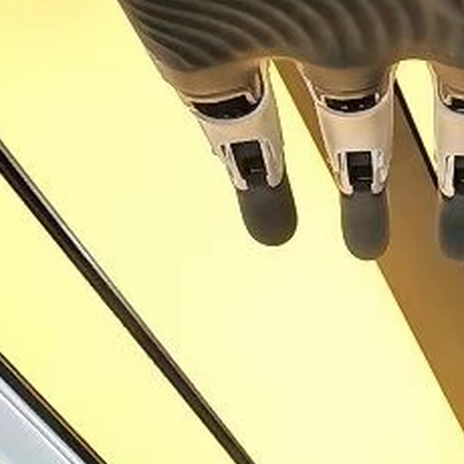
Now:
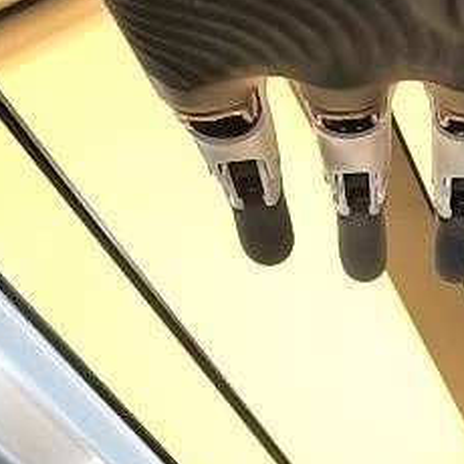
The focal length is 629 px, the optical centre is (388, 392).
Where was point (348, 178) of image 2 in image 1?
moved
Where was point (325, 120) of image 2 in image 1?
moved
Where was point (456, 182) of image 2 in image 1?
moved
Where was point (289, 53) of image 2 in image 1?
on the gripper
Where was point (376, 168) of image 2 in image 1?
moved
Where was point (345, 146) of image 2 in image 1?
moved
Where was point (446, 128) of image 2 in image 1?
moved
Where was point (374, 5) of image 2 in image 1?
on the gripper
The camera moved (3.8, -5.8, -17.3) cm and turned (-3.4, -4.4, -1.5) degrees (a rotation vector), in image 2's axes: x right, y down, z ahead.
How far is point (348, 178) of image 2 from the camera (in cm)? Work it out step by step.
Same point in image 1: it moved, so can't triangulate
Depth by eye ≈ 15.9 cm
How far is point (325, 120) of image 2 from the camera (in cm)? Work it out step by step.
Same point in image 1: it moved, so can't triangulate
Depth by eye ≈ 14.0 cm
